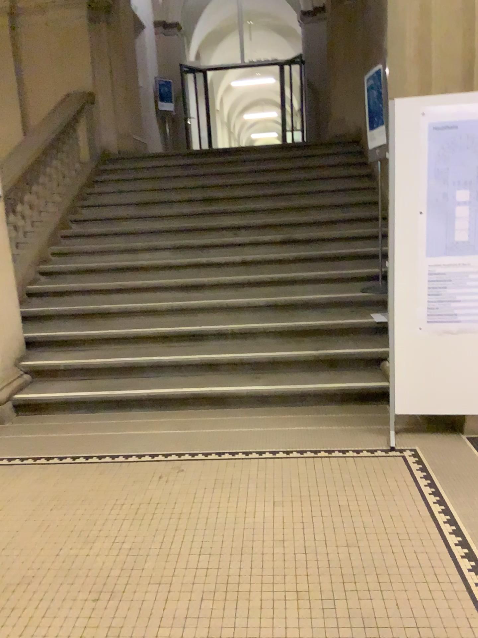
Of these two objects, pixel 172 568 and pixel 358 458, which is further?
pixel 358 458

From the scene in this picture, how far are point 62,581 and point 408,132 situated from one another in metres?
2.74

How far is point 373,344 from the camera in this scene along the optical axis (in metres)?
4.17

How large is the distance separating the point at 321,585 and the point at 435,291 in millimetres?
1745

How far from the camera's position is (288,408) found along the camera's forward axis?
148 inches

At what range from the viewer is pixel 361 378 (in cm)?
382

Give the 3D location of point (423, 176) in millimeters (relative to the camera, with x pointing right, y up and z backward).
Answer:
(1020, 743, -2926)

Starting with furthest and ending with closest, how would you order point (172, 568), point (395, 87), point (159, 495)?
point (395, 87)
point (159, 495)
point (172, 568)

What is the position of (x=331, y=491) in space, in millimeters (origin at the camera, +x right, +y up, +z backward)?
(464, -890, -2646)

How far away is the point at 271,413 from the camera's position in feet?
12.1

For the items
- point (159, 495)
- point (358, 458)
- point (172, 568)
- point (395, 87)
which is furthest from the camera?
point (395, 87)

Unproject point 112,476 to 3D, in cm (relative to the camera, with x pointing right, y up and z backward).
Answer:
(-69, -90, -291)

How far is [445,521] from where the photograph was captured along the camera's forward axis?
235cm

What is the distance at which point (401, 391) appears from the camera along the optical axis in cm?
319

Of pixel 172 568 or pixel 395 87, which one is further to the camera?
pixel 395 87

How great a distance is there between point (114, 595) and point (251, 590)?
521 millimetres

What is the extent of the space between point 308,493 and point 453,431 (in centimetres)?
114

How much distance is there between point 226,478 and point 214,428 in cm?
66

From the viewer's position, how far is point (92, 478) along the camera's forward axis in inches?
114

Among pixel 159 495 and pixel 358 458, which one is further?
pixel 358 458

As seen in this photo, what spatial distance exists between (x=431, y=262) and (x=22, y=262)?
3.17 meters

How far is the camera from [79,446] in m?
3.33

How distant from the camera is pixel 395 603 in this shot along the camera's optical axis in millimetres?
1905
